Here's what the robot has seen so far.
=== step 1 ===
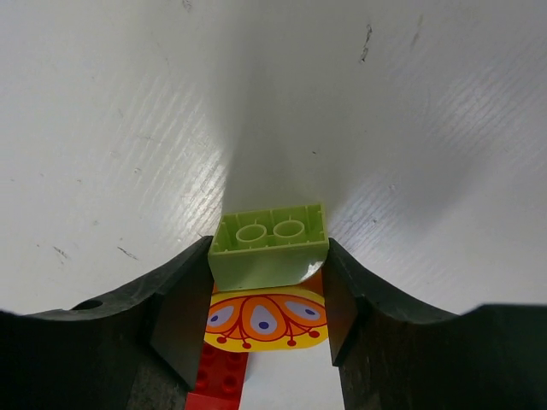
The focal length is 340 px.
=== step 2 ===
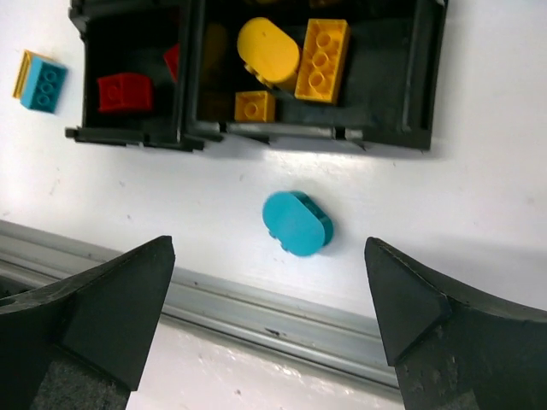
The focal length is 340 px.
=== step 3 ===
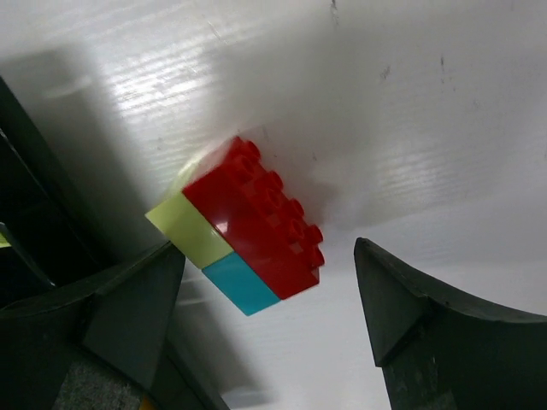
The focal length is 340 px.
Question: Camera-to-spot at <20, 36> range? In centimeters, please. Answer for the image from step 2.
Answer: 45.8 cm

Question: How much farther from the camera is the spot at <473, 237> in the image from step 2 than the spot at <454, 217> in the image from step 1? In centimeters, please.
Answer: 11.2 cm

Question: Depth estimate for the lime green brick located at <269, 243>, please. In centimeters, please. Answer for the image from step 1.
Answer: 13.1 cm

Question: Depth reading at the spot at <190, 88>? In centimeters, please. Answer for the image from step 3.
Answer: 13.2 cm

